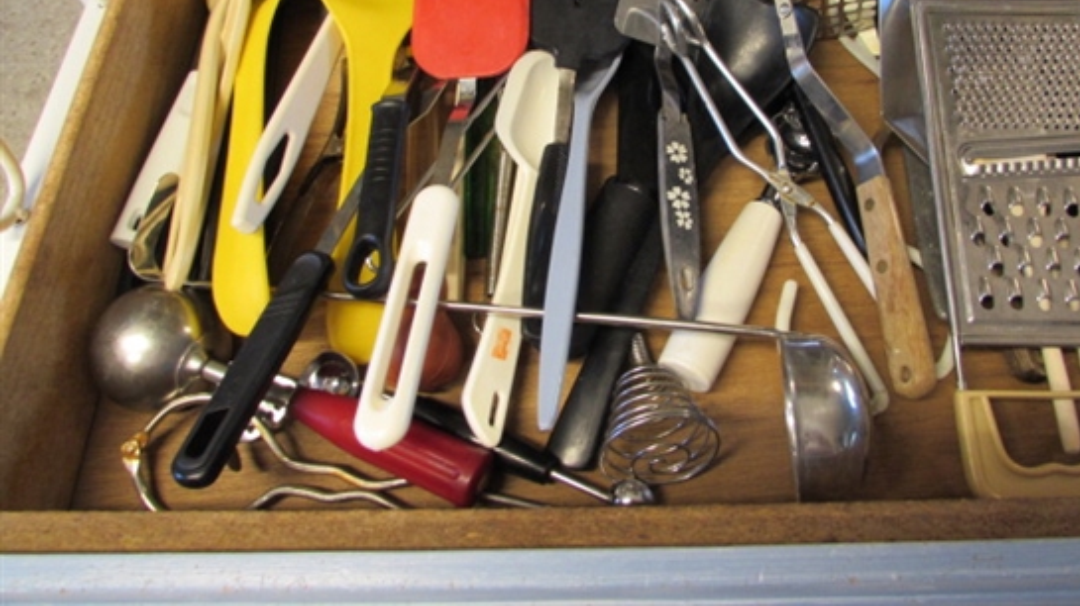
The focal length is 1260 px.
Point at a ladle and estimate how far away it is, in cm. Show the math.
Pixel: (625, 199)
Endpoints: (549, 448), (759, 0)
Span in the image = sqrt((759 - 549)^2 + (448 - 0)^2) = 495 px
Real span ≈ 23.8 cm
Depth = focal length * real span / span in the image = 1260 * 23.8 / 495 = 60.6 cm
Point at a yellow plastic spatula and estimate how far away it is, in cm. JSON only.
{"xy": [246, 129], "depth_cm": 61.8}
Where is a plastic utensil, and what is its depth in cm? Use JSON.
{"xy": [462, 54], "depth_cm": 64.2}
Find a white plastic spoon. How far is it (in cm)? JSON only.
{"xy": [224, 28], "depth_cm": 65.1}
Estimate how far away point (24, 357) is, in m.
0.550
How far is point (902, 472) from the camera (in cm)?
56.5
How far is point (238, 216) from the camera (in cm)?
58.0
